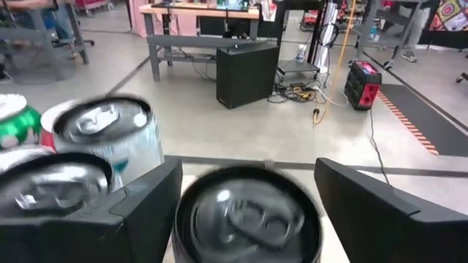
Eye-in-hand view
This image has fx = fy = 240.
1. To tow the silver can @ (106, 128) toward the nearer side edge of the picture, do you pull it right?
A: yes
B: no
B
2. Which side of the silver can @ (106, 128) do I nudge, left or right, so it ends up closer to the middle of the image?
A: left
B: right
A
